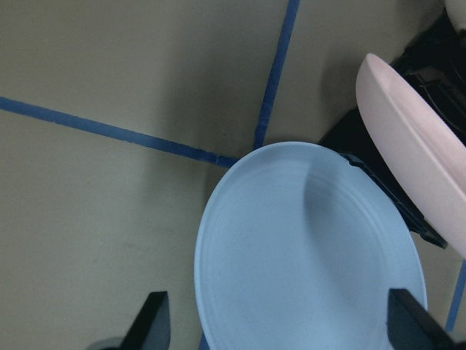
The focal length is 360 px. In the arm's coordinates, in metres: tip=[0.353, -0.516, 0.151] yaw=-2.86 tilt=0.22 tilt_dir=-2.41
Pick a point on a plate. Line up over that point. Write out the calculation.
Plate: at (304, 246)
Going straight down, the gripper lands at: (237, 243)
Gap right in the image ~ 0.059 m
Gap up in the image ~ -0.010 m
Image right, in the arm's axes = (cos(yaw), sin(yaw)) = (cos(-2.86), sin(-2.86)) = (-0.961, -0.278)
Image up, in the arm's axes = (-sin(yaw), cos(yaw)) = (0.278, -0.961)
Move = gap right * image right + gap up * image up = 0.059 * (-0.961, -0.278) + (-0.010) * (0.278, -0.961) = (-0.059, -0.007) m
Goal = tip + move = (0.353, -0.516) + (-0.059, -0.007) = (0.294, -0.523) m
Length of the move = sqrt((-0.059)**2 + (-0.007)**2) = 0.059 m
Lined up before the move (within 0.02 m)? 0.059 >= 0.02, so no
